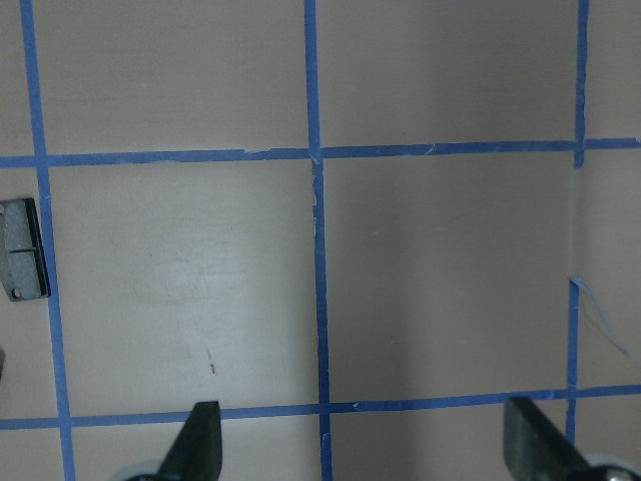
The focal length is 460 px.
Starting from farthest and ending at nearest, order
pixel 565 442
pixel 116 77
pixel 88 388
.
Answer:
pixel 88 388 → pixel 116 77 → pixel 565 442

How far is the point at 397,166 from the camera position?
0.421 meters

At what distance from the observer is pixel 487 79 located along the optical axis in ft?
1.367

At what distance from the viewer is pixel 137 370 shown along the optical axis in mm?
429

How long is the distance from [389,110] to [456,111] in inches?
2.40

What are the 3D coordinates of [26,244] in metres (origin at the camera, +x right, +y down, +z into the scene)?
(-0.257, 0.001, 0.401)

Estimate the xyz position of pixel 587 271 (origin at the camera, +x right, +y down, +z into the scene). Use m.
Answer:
(0.250, 0.027, 0.440)

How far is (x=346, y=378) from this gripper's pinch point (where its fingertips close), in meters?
0.288

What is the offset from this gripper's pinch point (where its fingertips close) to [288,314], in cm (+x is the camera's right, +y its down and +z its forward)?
(-4.4, 0.9, 27.0)

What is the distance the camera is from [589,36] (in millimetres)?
417

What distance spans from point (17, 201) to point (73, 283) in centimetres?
8.4

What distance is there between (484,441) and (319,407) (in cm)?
16.5

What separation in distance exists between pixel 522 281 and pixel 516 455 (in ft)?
1.085

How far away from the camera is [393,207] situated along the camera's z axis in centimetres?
42.5

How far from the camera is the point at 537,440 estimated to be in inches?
4.79

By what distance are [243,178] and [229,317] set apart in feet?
0.417

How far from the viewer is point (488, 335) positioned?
442 millimetres

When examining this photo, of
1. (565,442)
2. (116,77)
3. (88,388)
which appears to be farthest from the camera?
(88,388)

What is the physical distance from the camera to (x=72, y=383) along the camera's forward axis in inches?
16.81

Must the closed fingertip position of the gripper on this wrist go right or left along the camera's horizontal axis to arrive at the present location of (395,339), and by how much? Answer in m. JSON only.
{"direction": "right", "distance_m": 0.055}

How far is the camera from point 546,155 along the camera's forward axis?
0.426 metres

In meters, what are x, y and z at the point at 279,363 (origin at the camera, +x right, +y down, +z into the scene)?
(-0.040, 0.113, 0.435)

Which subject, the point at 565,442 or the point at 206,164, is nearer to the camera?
the point at 565,442

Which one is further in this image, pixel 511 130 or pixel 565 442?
pixel 511 130

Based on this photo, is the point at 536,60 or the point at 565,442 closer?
the point at 565,442

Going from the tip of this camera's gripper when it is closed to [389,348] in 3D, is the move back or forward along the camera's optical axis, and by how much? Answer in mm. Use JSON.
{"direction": "forward", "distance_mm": 278}

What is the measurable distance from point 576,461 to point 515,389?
1.223ft
